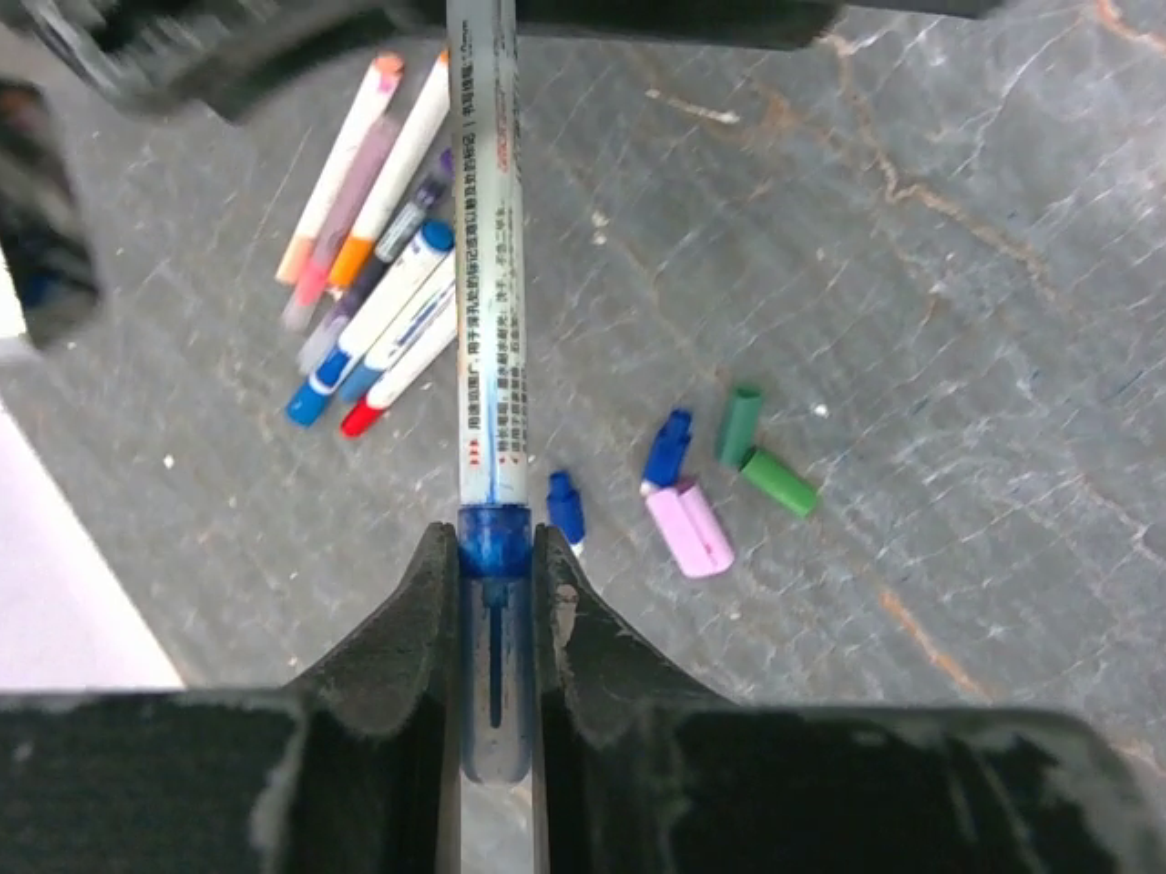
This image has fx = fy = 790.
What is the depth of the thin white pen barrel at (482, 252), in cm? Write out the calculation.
True span ~ 1.0 cm
Opposite edges: (456, 253), (521, 252)
Apparent span = sqrt((521 - 456)**2 + (253 - 252)**2) = 65 px
Depth = focal length * true span / apparent span = 790 * 1.0 / 65 = 12.2 cm
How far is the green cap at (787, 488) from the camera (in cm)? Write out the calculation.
True span ~ 3.1 cm
Opposite edges: (748, 459), (812, 507)
Apparent span = sqrt((812 - 748)**2 + (507 - 459)**2) = 80 px
Depth = focal length * true span / apparent span = 790 * 3.1 / 80 = 30.6 cm
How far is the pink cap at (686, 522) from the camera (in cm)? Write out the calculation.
True span ~ 4.1 cm
Opposite edges: (669, 489), (714, 574)
Apparent span = sqrt((714 - 669)**2 + (574 - 489)**2) = 96 px
Depth = focal length * true span / apparent span = 790 * 4.1 / 96 = 33.7 cm
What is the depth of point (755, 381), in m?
0.301
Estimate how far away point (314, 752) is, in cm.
3.3
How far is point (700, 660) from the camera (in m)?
0.370
